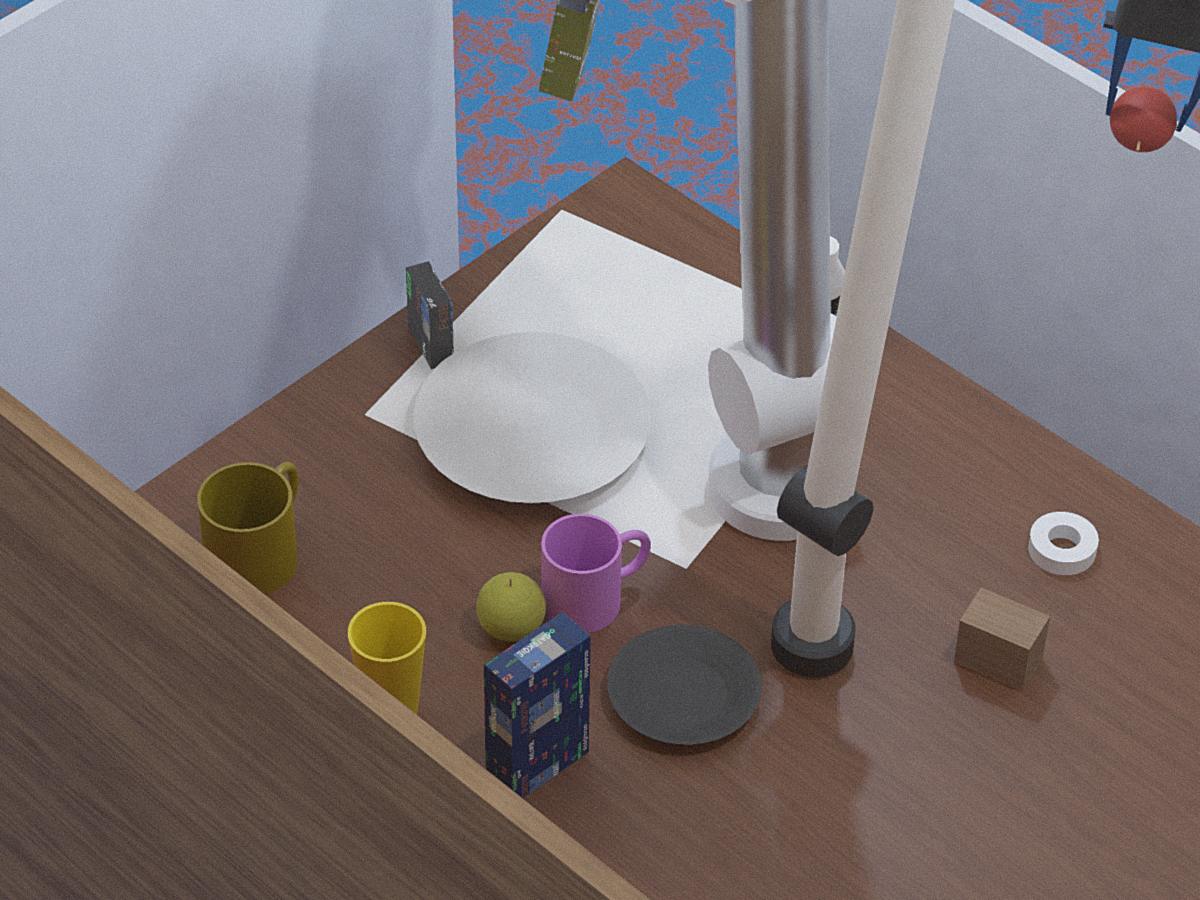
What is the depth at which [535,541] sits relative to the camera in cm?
314.5

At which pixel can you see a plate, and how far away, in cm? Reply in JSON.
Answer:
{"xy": [532, 417], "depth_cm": 325.4}

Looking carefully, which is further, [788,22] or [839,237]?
[839,237]

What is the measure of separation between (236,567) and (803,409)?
1.829ft

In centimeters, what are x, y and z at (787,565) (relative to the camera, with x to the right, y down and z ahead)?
(18.2, 11.2, 312.8)

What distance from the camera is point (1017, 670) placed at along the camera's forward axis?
3007 mm

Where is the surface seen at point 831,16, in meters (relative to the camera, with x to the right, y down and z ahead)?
(0.253, -0.473, 3.519)

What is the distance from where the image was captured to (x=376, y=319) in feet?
12.675

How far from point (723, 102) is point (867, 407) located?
2.223m

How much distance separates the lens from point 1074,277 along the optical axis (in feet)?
11.354

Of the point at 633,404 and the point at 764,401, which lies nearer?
the point at 764,401

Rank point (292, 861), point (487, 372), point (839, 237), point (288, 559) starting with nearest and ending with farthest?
point (292, 861) → point (288, 559) → point (487, 372) → point (839, 237)

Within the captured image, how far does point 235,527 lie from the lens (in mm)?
3142

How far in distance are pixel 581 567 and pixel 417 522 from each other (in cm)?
17.5

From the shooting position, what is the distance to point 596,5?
326.8cm

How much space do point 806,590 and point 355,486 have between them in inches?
19.51

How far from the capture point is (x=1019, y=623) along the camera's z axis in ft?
9.846

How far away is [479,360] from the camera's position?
3293mm
